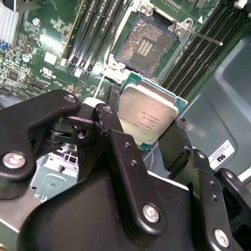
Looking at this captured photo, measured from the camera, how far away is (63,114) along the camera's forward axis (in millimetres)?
96

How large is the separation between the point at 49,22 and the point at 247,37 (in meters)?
0.225

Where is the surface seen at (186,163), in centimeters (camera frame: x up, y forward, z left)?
(-2.2, 12.0, -3.6)

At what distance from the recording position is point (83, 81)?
0.271m

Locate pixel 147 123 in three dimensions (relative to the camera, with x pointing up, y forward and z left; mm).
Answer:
(2, 150, -16)

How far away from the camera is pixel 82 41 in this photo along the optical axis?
0.783ft

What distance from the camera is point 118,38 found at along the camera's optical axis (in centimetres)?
23.7

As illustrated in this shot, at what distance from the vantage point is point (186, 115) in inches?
11.05

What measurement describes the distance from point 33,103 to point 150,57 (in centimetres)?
18.8

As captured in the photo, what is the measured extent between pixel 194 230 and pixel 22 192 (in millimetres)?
60

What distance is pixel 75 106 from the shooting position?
0.334ft

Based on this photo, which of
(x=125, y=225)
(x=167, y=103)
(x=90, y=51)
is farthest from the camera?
(x=90, y=51)

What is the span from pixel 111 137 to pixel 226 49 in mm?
220

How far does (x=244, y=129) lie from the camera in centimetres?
18.0

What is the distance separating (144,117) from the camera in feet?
0.484

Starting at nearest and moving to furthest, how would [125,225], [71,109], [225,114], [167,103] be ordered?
1. [125,225]
2. [71,109]
3. [167,103]
4. [225,114]

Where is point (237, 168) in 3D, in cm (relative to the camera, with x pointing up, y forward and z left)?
(-3.5, 16.8, -9.2)

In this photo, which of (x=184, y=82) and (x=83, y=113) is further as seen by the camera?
(x=184, y=82)

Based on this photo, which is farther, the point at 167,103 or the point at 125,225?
the point at 167,103

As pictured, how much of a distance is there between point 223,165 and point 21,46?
0.257m

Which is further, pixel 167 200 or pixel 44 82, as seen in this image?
pixel 44 82

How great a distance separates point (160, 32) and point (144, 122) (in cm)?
13.3

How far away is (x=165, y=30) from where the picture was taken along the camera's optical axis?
9.01 inches
